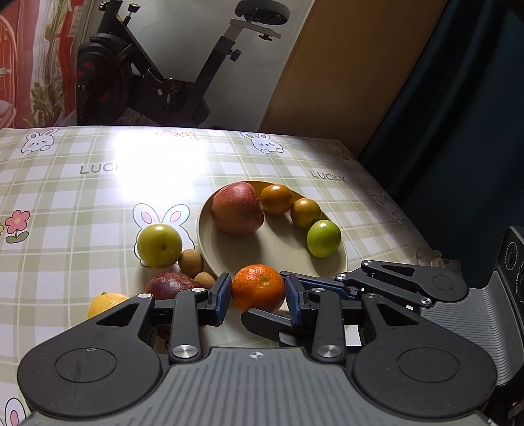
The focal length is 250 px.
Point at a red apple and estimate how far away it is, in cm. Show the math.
Location: (236, 208)
Opposite edges: (226, 186), (245, 234)
Apparent size = √((245 - 226)² + (234 - 186)²) = 52 px
Real size ≈ 6.0 cm
Distance from the camera = focal length · real size / apparent size = 250 · 6.0 / 52 = 28.8 cm
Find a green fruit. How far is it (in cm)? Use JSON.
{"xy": [323, 238], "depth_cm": 30.2}
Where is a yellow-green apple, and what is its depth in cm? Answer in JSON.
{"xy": [159, 245], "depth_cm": 21.9}
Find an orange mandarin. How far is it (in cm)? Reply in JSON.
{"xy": [259, 288], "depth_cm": 14.1}
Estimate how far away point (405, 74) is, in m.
0.493
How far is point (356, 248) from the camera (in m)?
0.373
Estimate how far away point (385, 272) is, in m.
0.159
